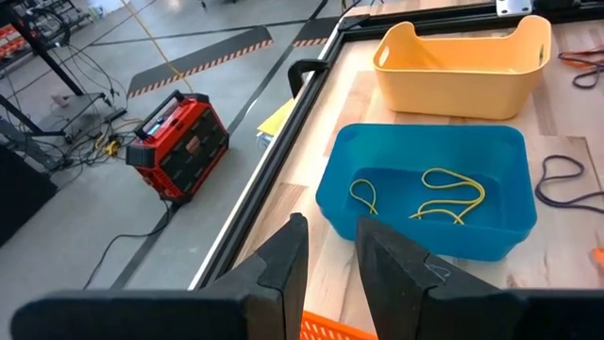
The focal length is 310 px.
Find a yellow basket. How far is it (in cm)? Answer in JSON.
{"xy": [464, 76], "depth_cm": 36.0}
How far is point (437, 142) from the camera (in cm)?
34.0
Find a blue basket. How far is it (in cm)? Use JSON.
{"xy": [384, 154], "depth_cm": 37.7}
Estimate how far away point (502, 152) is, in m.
0.32
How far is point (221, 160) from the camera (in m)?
1.87
